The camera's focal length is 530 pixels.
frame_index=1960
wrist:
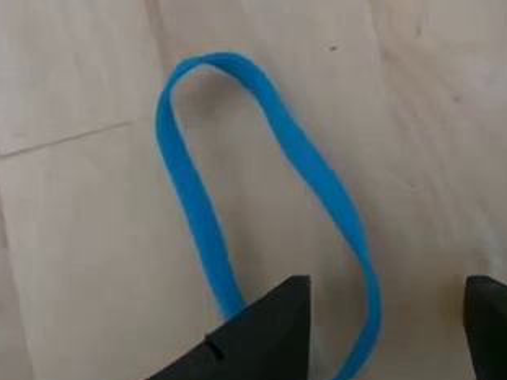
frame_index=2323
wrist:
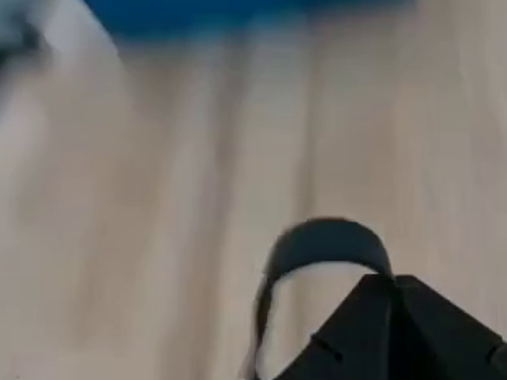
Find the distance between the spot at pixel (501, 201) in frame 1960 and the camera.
I'd estimate 9.8 centimeters.
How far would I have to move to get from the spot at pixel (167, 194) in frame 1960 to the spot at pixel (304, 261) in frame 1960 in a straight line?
My estimate is 3.3 centimeters.
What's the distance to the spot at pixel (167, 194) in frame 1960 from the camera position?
Looks like 11.8 centimeters.
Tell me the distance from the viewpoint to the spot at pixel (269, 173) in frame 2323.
Close to 30.8 centimeters.
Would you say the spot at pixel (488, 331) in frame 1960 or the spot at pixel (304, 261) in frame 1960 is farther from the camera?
Looks like the spot at pixel (304, 261) in frame 1960.
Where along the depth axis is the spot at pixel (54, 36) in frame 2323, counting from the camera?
Approximately 43.0 centimeters.
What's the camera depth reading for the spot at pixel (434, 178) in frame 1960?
About 10.2 centimeters.
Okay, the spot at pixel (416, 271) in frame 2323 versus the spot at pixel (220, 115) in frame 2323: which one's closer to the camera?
That's the spot at pixel (416, 271) in frame 2323.
